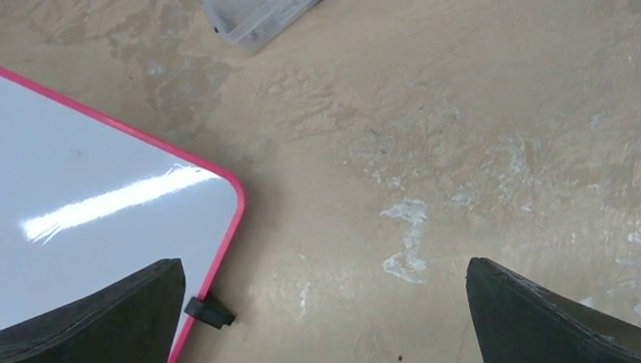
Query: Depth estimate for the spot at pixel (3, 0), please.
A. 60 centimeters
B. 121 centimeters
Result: A
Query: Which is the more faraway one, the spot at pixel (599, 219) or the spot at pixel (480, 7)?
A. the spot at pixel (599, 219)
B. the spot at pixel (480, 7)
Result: B
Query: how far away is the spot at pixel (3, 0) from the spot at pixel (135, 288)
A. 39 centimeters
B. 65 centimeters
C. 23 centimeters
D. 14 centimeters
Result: B
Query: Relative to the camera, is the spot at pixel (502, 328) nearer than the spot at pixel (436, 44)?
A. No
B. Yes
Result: B
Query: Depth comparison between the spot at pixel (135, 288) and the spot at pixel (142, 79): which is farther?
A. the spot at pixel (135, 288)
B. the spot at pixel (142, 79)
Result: B
